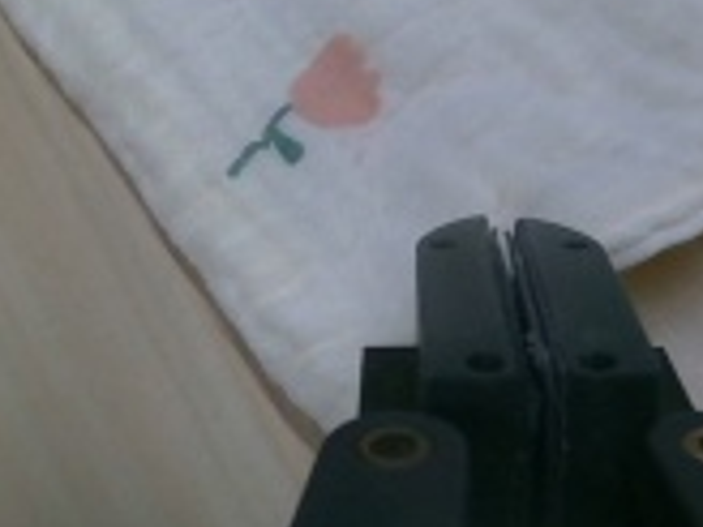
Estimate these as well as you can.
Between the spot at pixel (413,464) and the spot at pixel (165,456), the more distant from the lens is the spot at pixel (165,456).
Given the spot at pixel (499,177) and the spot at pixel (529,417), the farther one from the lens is the spot at pixel (499,177).
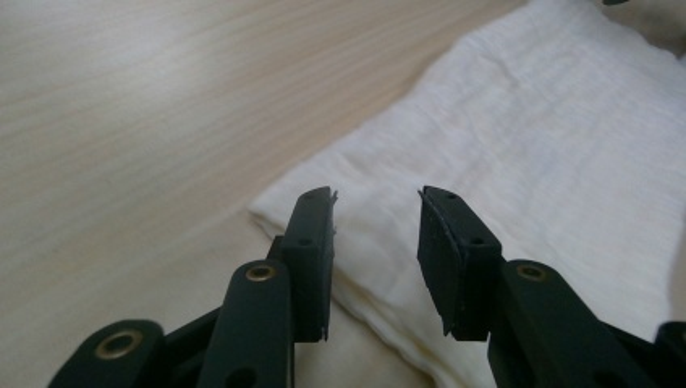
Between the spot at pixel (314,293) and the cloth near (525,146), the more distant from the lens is the cloth near (525,146).
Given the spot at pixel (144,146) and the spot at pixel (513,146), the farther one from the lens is the spot at pixel (513,146).
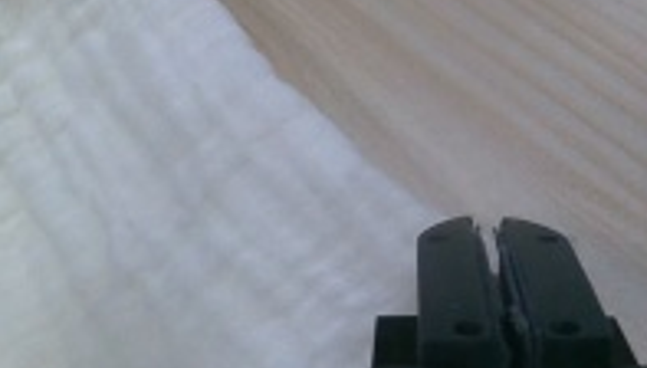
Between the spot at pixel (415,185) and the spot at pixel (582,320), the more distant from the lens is the spot at pixel (415,185).
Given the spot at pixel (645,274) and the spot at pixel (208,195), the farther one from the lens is the spot at pixel (208,195).
